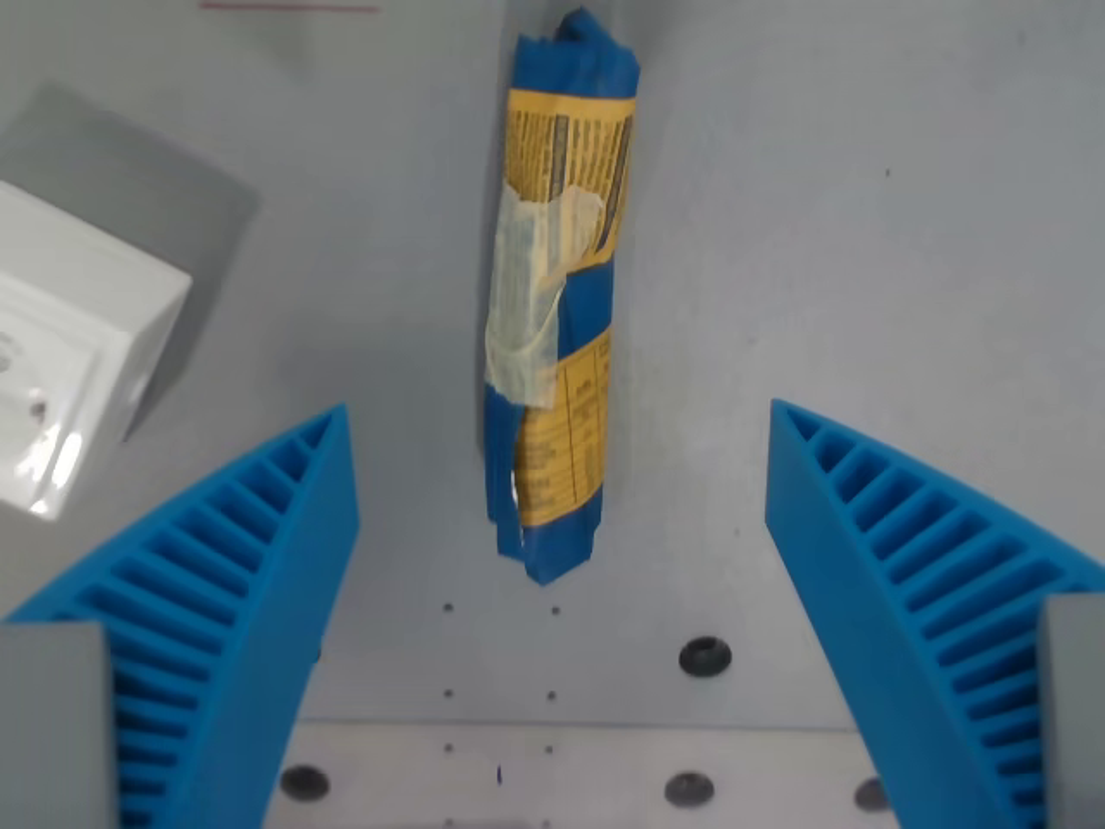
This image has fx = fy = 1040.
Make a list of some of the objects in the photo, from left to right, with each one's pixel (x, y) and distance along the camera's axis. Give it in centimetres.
- white box: [87, 316], 25.7 cm
- blue and yellow package: [572, 95], 24.6 cm

